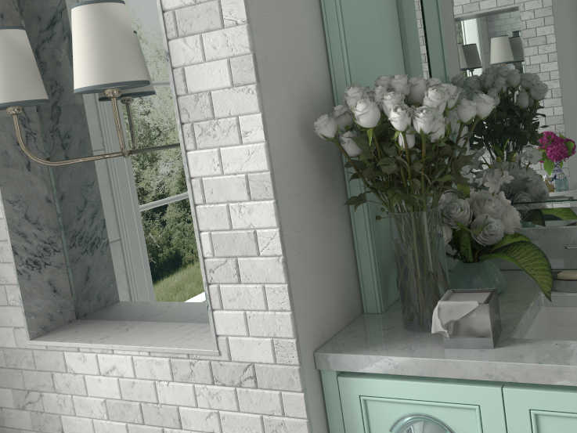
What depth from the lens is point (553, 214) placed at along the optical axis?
2039 millimetres

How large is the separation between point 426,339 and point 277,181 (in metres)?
0.53

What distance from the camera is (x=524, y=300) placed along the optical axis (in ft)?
6.06

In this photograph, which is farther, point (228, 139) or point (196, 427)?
point (196, 427)

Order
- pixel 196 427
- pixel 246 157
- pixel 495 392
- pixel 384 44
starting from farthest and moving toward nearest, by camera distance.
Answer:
pixel 384 44 → pixel 196 427 → pixel 246 157 → pixel 495 392

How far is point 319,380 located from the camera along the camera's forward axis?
1.74 metres

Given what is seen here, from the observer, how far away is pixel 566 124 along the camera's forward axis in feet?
6.50

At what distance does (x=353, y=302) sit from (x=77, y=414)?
88 centimetres

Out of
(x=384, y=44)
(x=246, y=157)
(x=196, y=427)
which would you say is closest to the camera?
(x=246, y=157)

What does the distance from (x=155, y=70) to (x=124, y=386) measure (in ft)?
2.89

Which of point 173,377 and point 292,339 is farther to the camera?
point 173,377

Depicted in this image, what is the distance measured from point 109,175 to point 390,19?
97 centimetres

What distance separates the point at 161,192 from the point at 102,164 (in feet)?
0.76

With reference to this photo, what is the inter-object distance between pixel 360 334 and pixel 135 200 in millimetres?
773

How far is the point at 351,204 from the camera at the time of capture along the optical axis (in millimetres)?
1721

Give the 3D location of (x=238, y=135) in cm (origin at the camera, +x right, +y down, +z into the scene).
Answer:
(-12, -19, 161)

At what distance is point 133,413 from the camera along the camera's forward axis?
1.98 m

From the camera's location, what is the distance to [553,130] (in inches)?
78.8

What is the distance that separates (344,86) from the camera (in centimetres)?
184

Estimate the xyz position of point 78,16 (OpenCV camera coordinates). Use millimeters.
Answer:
(-494, -473, 1650)

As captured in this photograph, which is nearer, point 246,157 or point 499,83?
point 246,157

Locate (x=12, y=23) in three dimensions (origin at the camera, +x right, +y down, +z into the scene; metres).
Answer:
(-0.83, -0.58, 2.12)

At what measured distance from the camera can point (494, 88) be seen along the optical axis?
6.77 ft
